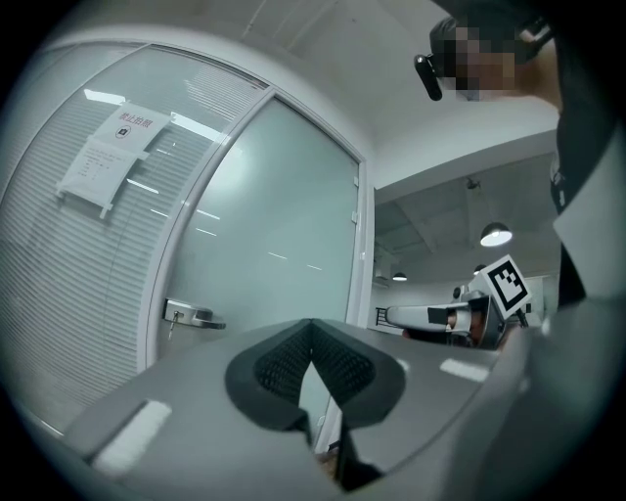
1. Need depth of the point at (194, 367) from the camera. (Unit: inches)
Depth: 1.7 inches.
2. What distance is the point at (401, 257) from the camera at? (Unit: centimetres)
Around 526.0 centimetres.
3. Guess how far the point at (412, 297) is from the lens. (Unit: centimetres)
The point at (412, 297) sits about 461.2 centimetres away.
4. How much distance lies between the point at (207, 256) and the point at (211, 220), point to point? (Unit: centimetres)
Roughly 13.6 centimetres.
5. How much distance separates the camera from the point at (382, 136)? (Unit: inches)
52.3 inches from the camera.
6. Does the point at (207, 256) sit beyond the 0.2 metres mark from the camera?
Yes
